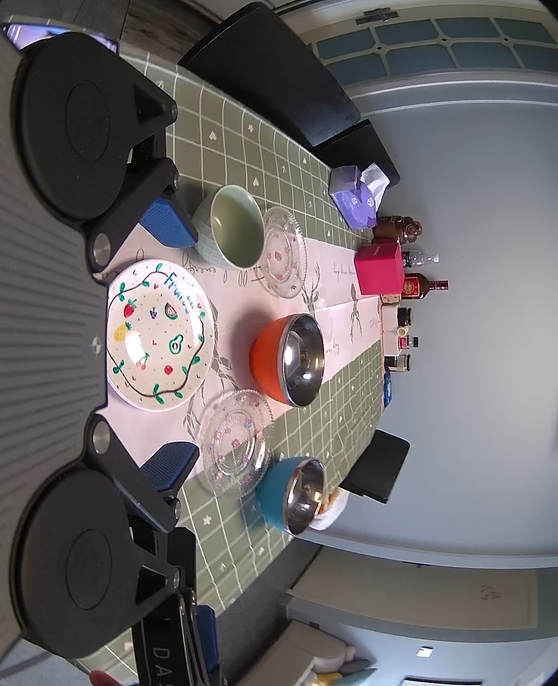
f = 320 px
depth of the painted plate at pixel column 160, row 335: 31cm.
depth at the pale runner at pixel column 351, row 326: 82cm.
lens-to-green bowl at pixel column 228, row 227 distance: 38cm.
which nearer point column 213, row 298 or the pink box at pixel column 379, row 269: Point column 213, row 298.
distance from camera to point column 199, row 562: 35cm.
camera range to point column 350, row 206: 73cm.
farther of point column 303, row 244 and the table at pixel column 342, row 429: The table at pixel column 342, row 429.
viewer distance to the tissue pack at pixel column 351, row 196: 69cm.
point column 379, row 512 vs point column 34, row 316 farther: Point column 379, row 512.
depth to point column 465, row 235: 99cm.
